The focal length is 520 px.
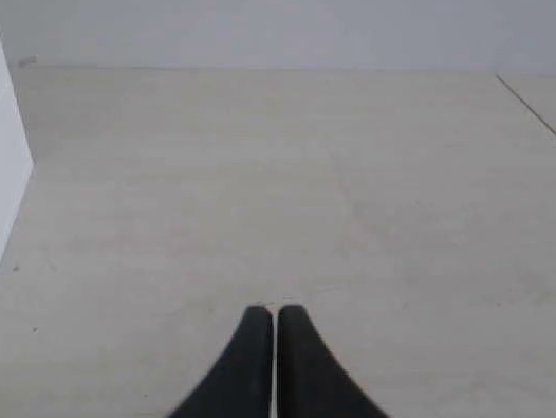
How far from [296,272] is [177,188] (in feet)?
0.44

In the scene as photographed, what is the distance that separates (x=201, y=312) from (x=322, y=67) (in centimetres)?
43.6

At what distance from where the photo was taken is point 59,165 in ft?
1.48

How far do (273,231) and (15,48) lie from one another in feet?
1.40

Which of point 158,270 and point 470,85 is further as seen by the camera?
point 470,85

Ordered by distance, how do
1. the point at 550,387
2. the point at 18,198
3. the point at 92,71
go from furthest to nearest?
the point at 92,71
the point at 18,198
the point at 550,387

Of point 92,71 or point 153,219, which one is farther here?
point 92,71

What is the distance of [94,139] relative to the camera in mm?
491

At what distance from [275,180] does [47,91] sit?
28.4cm

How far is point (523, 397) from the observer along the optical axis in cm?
29.7

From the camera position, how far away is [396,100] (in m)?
0.60

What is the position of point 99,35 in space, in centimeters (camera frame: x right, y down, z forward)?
(-21.0, -20.5, 61.8)

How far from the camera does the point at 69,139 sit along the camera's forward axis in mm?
487

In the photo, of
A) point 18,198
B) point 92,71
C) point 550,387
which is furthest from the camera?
point 92,71

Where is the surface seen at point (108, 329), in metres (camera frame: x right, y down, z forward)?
(-0.102, 0.072, 0.316)

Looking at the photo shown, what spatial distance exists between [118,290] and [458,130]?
1.267 ft

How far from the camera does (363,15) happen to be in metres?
0.64

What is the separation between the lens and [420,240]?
1.317 feet

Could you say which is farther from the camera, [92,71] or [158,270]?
[92,71]

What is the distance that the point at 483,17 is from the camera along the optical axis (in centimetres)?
65.2

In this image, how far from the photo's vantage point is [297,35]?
2.116 ft

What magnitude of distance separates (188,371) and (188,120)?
302 mm

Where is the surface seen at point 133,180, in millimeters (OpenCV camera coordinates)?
(-122, -24, 442)
